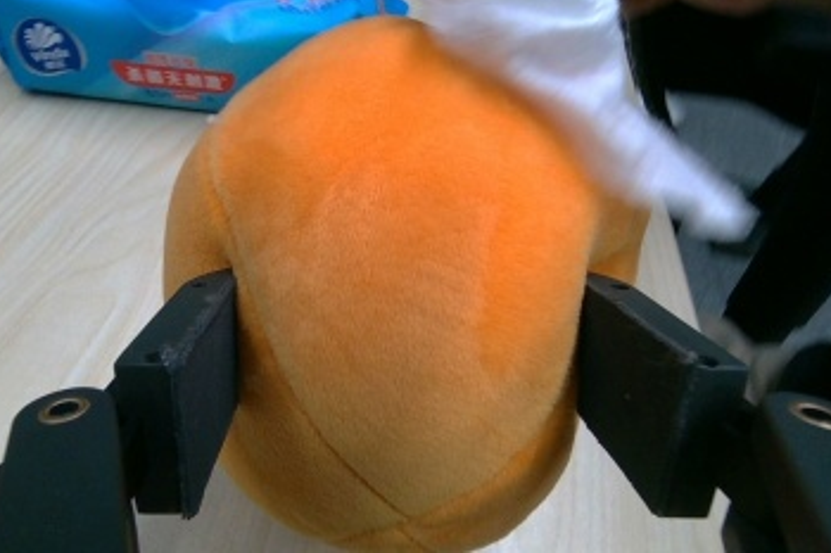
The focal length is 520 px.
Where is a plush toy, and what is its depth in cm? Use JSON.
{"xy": [400, 257], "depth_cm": 7.6}
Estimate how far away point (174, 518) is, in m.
0.152
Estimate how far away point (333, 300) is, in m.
0.076
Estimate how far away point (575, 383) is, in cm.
9.1
